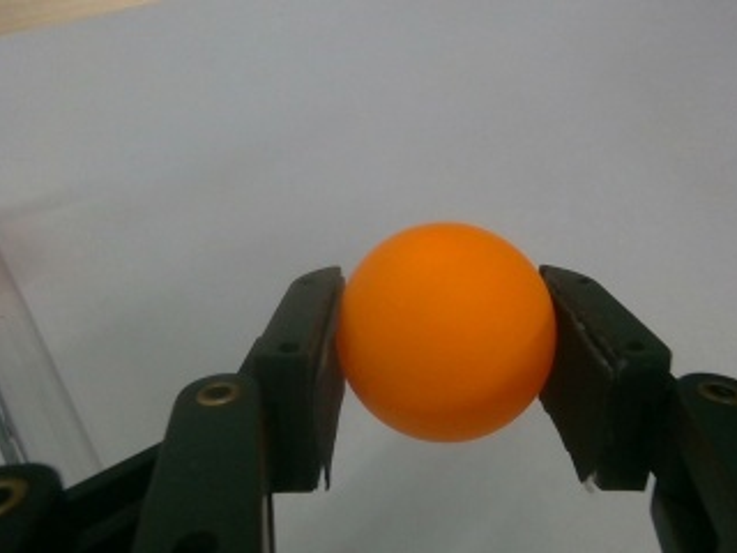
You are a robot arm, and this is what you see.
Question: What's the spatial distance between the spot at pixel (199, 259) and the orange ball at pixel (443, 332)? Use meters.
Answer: Just about 0.169 m.

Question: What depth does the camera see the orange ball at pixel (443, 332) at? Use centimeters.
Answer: 6.8 cm, roughly.

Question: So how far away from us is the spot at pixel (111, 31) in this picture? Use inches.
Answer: Maybe 10.9 in.

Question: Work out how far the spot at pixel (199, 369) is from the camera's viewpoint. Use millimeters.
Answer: Around 192 mm.

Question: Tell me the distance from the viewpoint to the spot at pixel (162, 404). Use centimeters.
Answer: Somewhere near 18.3 cm.

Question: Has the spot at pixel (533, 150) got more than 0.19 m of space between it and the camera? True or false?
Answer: True

